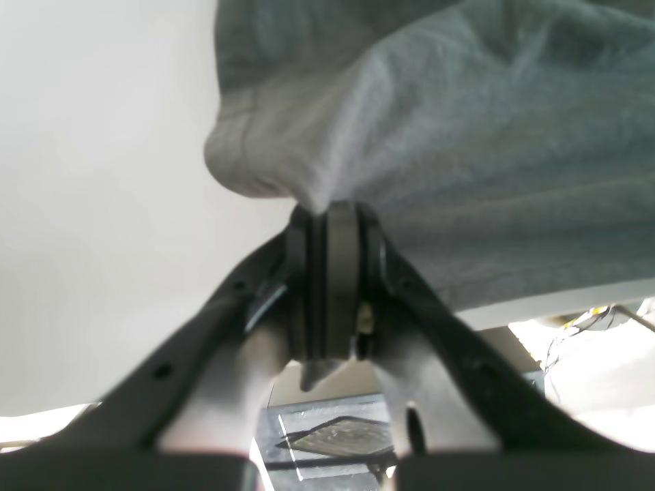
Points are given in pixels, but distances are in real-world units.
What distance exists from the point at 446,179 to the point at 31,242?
237 millimetres

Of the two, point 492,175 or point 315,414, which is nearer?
point 492,175

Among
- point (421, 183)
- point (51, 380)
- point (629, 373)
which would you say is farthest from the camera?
point (629, 373)

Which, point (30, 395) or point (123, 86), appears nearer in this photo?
point (123, 86)

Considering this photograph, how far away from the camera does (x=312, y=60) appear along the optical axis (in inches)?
5.97

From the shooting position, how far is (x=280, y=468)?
61.7 centimetres

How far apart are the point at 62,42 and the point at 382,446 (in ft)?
2.03

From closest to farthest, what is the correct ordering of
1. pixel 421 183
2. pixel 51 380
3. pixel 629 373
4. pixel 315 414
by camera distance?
1. pixel 421 183
2. pixel 51 380
3. pixel 315 414
4. pixel 629 373

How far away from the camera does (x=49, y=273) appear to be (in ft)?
0.74

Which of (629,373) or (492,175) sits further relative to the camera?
(629,373)

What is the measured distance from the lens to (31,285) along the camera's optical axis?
9.06 inches

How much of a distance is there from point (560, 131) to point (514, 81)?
1.09 inches

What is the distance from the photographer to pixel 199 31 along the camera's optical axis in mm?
173

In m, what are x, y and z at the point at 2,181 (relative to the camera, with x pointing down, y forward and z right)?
(-0.036, 0.209, -0.184)

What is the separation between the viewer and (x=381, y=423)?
1.859 feet

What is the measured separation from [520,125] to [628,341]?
3.850 feet

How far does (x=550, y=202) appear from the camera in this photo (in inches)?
6.09

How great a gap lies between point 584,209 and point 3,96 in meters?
0.29

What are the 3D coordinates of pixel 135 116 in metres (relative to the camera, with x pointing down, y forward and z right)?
(-0.066, 0.189, -0.097)

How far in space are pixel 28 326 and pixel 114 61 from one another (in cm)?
18.1

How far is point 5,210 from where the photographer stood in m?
0.21

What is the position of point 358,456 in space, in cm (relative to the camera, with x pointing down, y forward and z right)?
(34.0, 59.1, 5.0)

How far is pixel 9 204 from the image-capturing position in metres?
0.21
